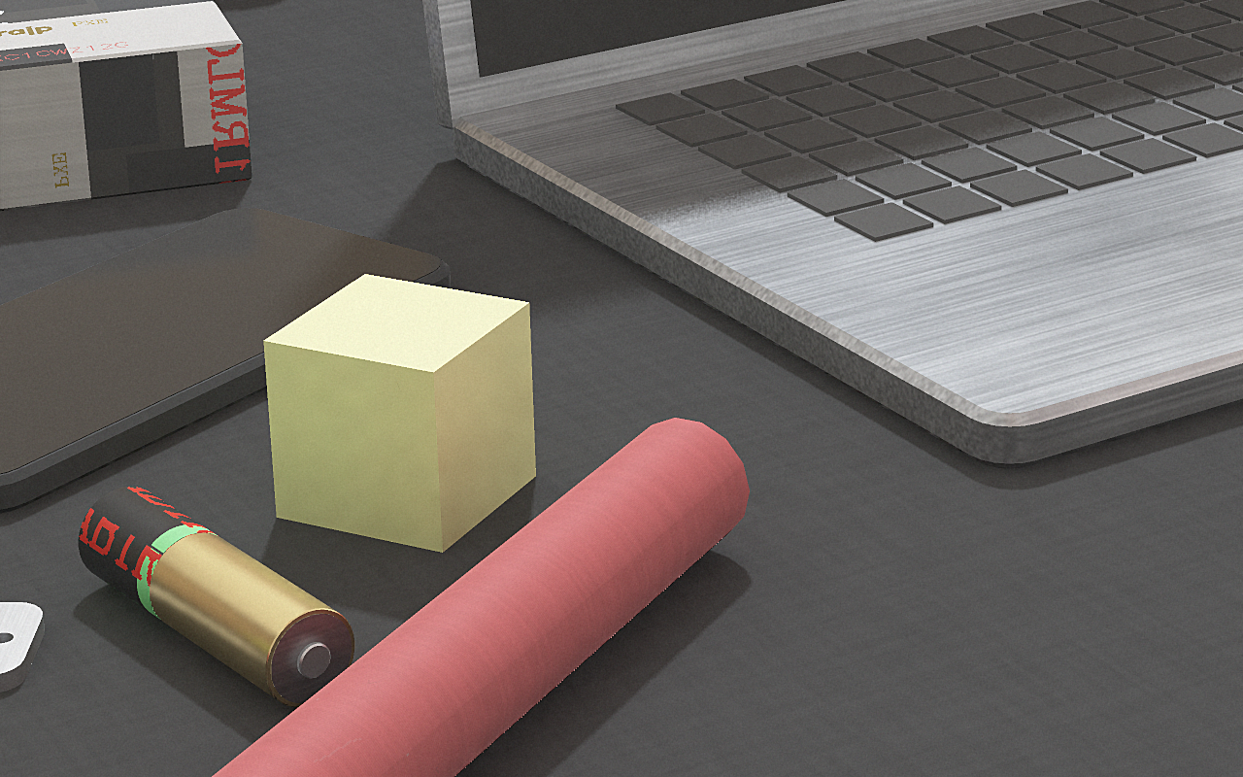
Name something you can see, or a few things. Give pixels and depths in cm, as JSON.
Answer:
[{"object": "cube", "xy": [401, 411], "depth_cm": 62.4}]

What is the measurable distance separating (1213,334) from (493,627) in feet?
0.667

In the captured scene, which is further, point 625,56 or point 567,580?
point 625,56

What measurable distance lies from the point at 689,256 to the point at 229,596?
19.1 centimetres

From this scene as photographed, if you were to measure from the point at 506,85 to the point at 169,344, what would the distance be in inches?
6.13

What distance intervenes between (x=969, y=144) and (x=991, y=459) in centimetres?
15.8

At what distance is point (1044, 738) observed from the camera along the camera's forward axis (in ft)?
1.846

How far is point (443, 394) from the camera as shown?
62.2 cm

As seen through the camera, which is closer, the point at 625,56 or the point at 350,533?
the point at 350,533

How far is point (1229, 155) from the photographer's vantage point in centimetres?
78.7

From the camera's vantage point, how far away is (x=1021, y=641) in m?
0.594

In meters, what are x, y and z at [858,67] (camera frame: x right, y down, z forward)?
(0.060, -0.082, 0.851)

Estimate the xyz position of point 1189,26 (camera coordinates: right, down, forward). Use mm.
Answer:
(148, -95, 875)

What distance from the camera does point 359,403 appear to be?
628mm

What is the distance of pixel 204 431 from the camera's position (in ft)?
2.250

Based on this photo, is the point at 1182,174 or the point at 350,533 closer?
the point at 350,533

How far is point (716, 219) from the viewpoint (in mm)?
757

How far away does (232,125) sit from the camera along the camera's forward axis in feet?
2.676
